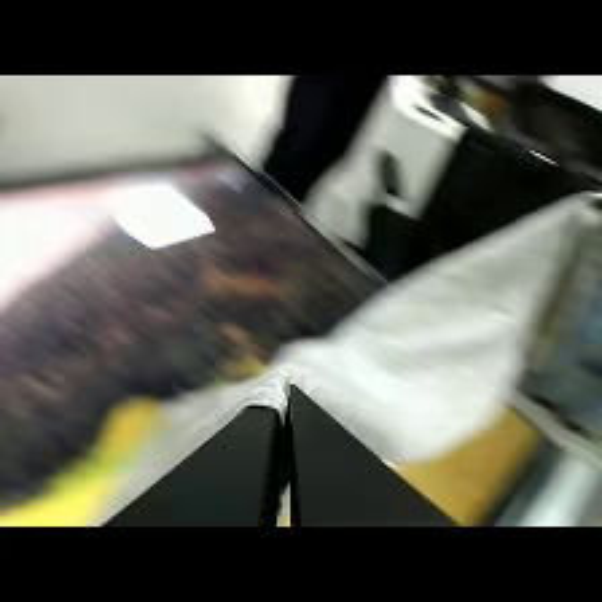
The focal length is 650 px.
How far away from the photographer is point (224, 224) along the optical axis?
1.234 meters

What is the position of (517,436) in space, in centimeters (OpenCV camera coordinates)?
(42.0, 22.3, 114.4)

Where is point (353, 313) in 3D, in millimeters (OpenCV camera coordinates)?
(136, 4, 1208)

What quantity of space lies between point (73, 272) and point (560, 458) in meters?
0.892

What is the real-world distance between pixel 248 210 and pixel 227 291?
0.837 feet

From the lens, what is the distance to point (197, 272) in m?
1.109

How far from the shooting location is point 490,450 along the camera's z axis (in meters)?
1.095

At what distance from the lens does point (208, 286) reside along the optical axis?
3.600ft

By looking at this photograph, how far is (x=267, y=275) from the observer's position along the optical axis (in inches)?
46.52

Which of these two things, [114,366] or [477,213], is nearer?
[114,366]

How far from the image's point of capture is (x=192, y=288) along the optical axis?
1.077m

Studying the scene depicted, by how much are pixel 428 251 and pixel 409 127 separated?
0.592 m

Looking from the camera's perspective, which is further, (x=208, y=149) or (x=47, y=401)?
(x=208, y=149)

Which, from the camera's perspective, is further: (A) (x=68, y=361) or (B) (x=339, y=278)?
(B) (x=339, y=278)

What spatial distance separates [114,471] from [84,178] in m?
0.583

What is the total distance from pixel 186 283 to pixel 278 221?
0.312 metres

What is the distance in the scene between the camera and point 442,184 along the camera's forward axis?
1609 mm

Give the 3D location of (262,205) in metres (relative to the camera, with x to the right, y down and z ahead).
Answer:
(-0.038, -0.218, 1.333)

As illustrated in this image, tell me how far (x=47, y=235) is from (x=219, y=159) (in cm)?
47.8

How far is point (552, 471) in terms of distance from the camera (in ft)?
3.656

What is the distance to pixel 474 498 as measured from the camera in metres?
1.003
